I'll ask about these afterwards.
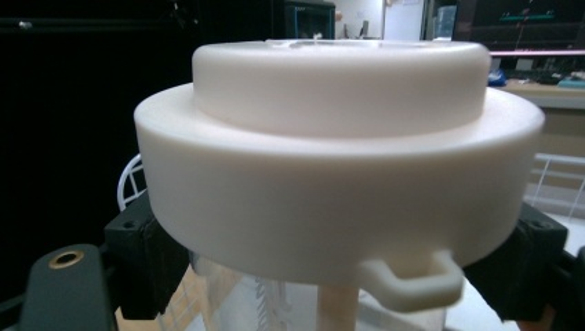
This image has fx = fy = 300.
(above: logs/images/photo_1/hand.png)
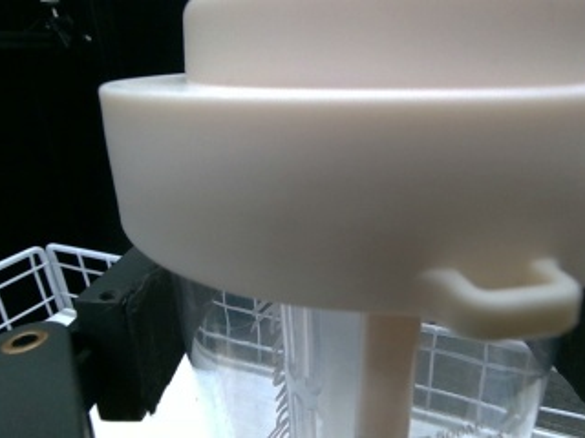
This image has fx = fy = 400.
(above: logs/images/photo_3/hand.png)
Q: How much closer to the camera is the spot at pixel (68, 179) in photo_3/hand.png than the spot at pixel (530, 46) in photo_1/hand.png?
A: 0.9 feet
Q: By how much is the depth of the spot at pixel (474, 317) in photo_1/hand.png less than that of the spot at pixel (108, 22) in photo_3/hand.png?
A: 2.5 feet
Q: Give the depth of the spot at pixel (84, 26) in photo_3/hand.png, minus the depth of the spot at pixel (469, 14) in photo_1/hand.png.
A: -1.4 feet
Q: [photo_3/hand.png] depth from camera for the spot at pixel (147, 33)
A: around 3.7 feet
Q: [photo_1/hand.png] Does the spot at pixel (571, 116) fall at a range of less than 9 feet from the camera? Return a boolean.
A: true
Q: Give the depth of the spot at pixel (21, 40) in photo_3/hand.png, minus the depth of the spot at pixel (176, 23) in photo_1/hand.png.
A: -0.6 feet
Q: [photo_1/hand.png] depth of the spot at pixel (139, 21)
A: around 3.6 feet
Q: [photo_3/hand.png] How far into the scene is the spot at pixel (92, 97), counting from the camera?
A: around 3.9 feet
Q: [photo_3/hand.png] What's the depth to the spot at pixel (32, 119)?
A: around 3.6 feet
